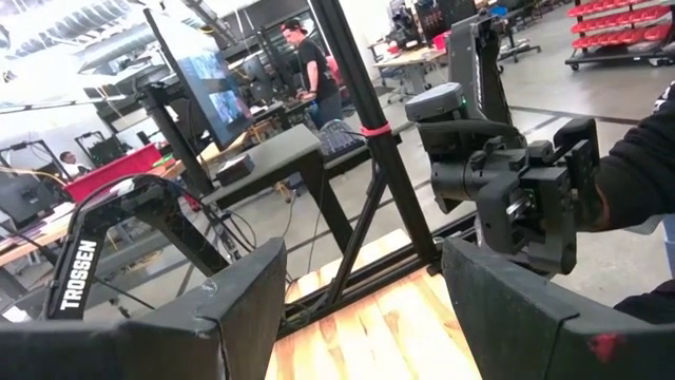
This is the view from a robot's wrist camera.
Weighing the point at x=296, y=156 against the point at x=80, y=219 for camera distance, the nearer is the point at x=80, y=219.
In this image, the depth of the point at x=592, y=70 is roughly 352.5 centimeters.
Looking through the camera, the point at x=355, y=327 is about 65.3 centimeters away.
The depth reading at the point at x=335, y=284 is 72.7 centimeters.
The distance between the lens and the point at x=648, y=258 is 146.2 centimeters.
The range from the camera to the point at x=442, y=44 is 316.0 centimeters.
